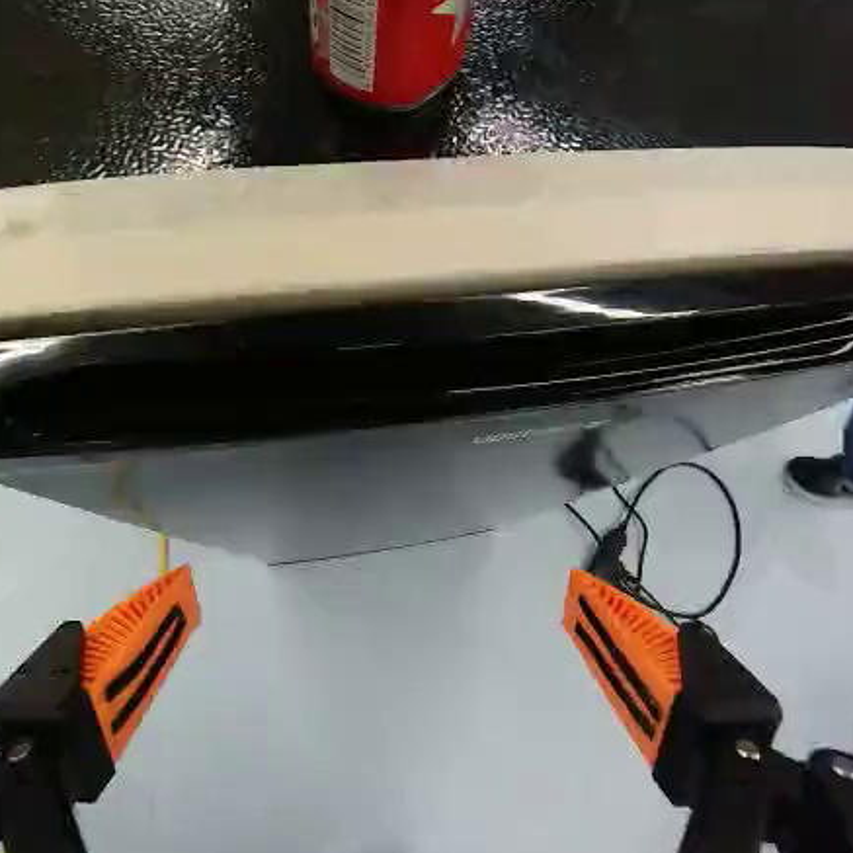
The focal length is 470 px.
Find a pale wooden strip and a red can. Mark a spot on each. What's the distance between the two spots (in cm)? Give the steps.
Pale wooden strip: at (381, 231), depth ≈ 16.4 cm
Red can: at (391, 36), depth ≈ 14.9 cm
Offset in the image plane ≈ 5.7 cm
Depth offset = 16.4 - 14.9 = 1.5 cm
Straight-line distance = √(offset in the image plane² + depth offset²) = √(5.7² + 1.5²) = 5.9 cm
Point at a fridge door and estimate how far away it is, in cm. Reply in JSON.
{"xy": [420, 373], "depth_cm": 17.1}
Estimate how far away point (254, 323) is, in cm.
15.9
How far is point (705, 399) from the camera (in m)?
0.21
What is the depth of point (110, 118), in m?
0.17
